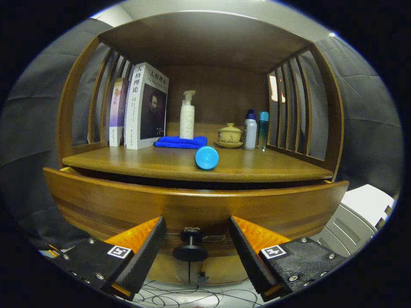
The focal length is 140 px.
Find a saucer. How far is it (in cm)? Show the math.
Location: (229, 144)
Endpoints: (215, 143), (242, 145)
Apparent size = √((242 - 215)² + (145 - 143)²) = 27 px
Real size ≈ 8.0 cm
Depth = focal length × real size / apparent size = 140 × 8.0 / 27 = 41.5 cm
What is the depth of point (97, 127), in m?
0.295
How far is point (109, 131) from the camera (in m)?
0.343
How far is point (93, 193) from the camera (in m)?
0.135
